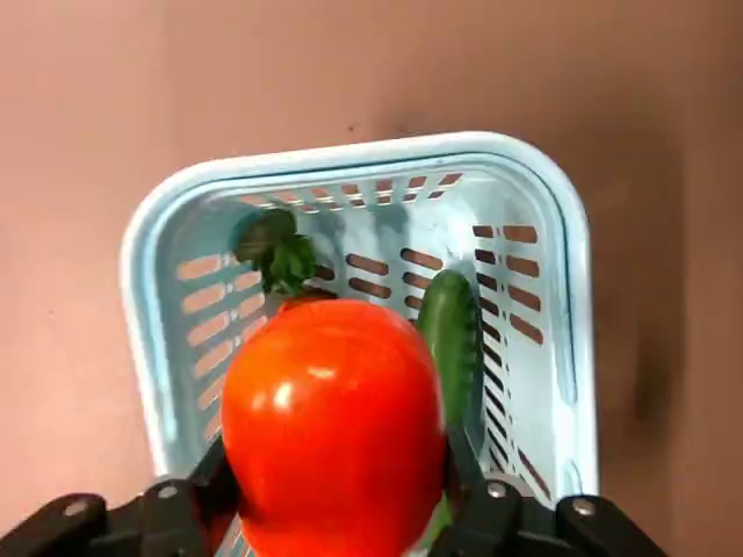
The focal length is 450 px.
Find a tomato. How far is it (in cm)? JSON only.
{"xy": [333, 438], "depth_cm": 11.4}
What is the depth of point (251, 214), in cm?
26.6
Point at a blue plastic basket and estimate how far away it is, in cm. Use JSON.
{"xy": [476, 202], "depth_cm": 28.1}
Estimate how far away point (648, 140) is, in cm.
32.4
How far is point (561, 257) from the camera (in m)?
0.19
